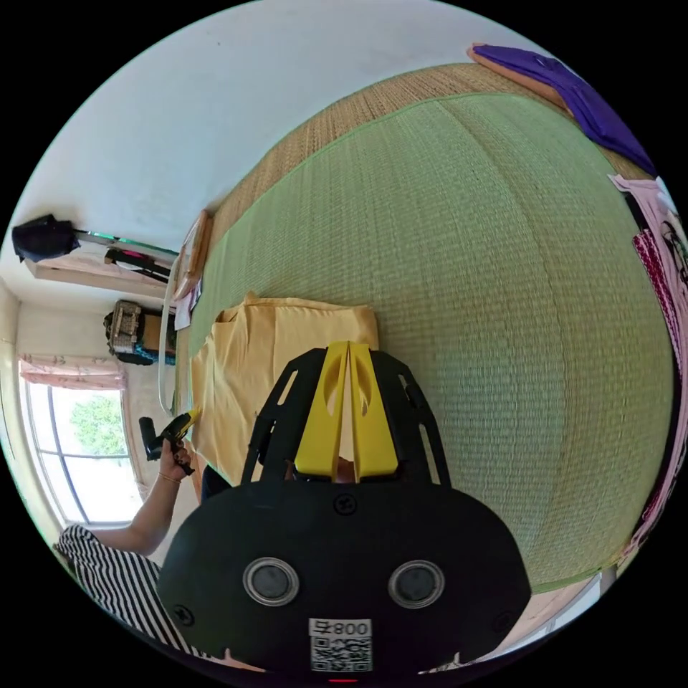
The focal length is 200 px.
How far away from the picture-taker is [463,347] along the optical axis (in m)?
0.178

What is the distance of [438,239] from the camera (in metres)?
0.195

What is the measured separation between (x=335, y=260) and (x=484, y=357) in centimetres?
23.3

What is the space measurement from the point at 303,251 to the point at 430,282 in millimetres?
228

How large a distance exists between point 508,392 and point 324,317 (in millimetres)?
233

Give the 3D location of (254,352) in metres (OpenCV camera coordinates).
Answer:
(-0.170, 0.007, 0.348)

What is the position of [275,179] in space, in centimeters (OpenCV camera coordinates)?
(-20.0, -47.0, 42.4)

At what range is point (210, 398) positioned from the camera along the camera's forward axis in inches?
20.46

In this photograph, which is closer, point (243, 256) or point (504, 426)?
point (504, 426)

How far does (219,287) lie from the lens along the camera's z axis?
1.824 feet

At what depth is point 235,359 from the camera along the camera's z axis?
0.365 m

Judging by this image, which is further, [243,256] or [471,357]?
[243,256]

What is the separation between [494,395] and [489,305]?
85 millimetres

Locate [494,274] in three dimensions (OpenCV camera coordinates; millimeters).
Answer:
(145, -74, 160)

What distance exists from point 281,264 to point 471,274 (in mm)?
326

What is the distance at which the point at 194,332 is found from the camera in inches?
27.34

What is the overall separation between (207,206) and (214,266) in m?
0.439

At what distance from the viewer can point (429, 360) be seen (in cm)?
19.8

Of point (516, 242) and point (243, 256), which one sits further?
point (243, 256)

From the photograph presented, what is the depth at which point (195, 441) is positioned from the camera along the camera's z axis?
555 mm

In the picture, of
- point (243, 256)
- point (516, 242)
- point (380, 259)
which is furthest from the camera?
point (243, 256)

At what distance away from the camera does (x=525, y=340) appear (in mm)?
142

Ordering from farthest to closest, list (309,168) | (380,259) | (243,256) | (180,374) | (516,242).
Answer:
1. (180,374)
2. (243,256)
3. (309,168)
4. (380,259)
5. (516,242)
